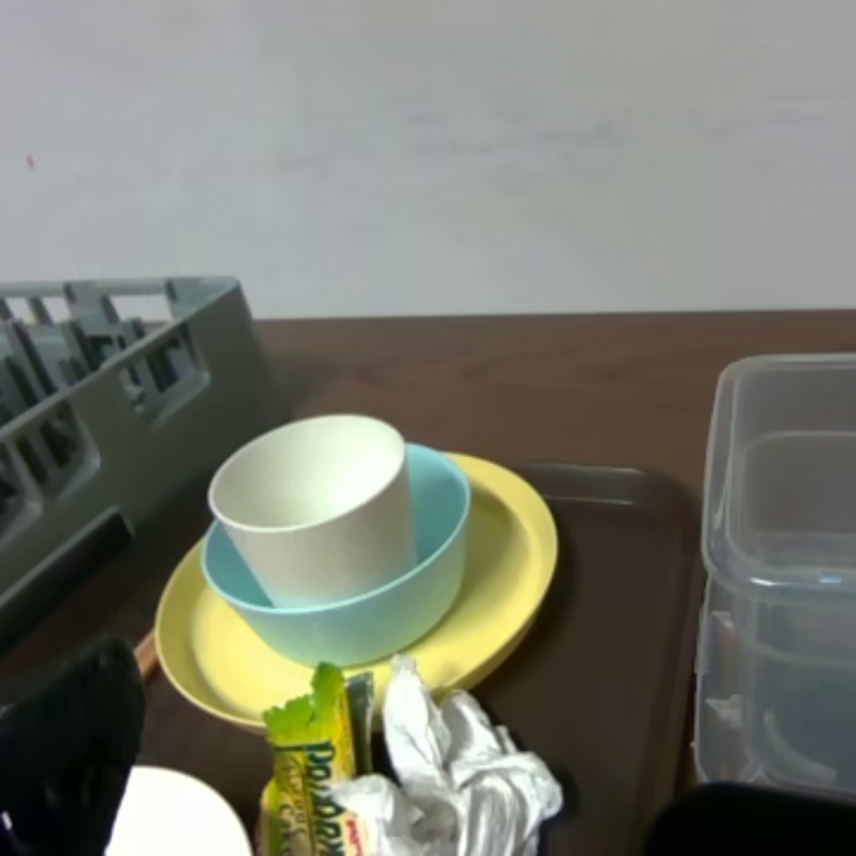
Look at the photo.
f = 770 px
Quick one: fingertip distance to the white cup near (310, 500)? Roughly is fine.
0.24 m away.

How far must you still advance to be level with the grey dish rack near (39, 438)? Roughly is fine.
0.26 m more.

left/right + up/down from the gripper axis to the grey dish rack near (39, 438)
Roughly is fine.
Shift 0.23 m left and 0.09 m down.

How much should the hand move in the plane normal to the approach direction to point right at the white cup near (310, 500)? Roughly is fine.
It's 0.09 m left and 0.09 m down in the gripper's frame.

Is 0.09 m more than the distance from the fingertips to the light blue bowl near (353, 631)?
No

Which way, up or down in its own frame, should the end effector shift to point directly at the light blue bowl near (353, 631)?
You'd move down.

